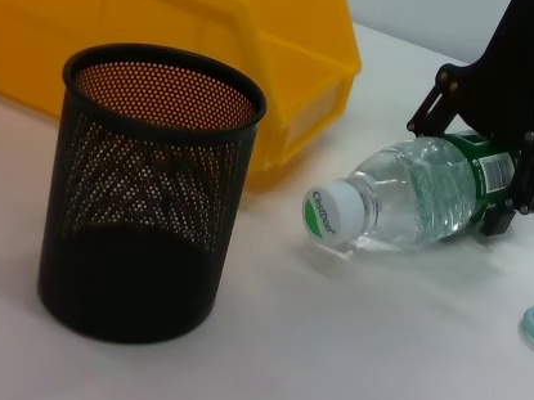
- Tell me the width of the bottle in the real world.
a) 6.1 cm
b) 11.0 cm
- a)
